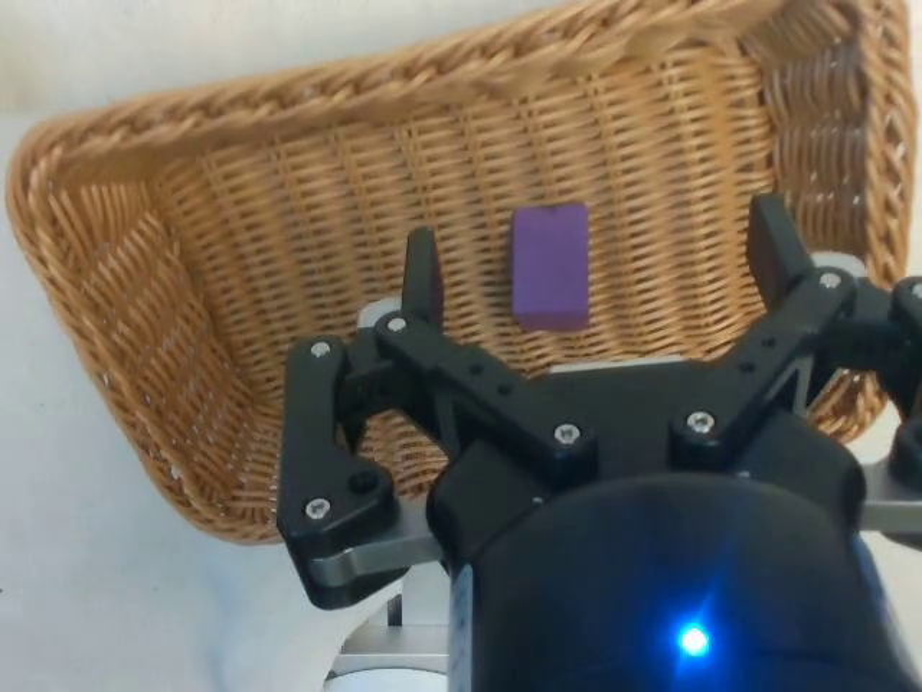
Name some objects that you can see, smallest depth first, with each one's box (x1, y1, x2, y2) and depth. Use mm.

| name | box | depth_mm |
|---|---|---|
| purple rectangular block | [511, 203, 589, 332] | 345 |
| brown wicker basket | [7, 0, 916, 542] | 360 |

